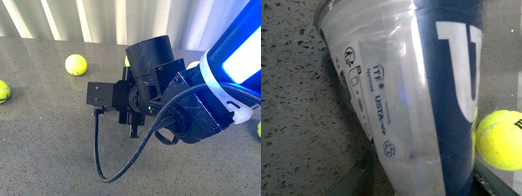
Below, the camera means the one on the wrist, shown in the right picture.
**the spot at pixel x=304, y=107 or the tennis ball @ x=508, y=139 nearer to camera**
spot at pixel x=304, y=107

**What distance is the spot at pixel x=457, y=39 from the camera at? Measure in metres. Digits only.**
0.062

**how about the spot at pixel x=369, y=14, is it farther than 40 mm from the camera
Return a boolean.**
true

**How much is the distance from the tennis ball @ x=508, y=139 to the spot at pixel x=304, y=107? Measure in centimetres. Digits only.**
18.9

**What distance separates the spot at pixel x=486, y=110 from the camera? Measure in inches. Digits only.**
10.5

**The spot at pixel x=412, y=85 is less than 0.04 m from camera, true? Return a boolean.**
false

